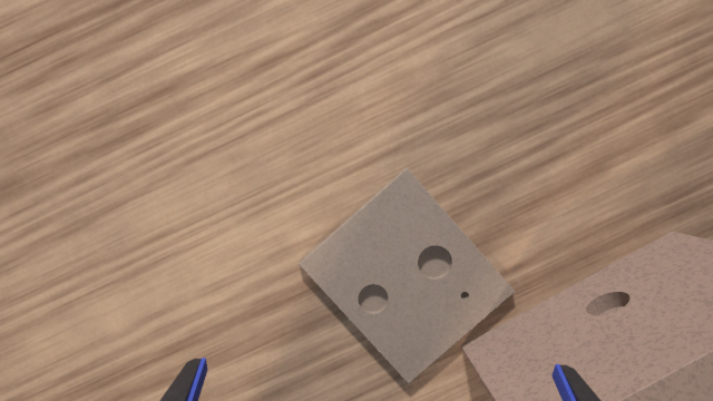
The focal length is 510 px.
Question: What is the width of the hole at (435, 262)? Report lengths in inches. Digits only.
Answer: 1

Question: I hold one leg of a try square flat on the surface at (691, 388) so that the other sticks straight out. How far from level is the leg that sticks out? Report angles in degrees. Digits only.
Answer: 90

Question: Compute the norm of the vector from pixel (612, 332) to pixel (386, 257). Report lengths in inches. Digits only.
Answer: 6

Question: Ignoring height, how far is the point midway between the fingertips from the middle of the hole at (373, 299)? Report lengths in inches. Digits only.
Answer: 2

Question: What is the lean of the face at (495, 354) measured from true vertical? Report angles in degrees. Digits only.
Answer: 0

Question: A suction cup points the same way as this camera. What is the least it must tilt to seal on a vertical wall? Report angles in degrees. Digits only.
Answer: 85

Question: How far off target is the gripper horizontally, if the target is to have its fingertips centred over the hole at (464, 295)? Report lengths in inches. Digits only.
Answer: 4

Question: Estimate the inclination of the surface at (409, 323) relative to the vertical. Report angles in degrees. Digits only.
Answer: 90

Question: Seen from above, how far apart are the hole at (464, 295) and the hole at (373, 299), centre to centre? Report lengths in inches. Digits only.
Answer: 3

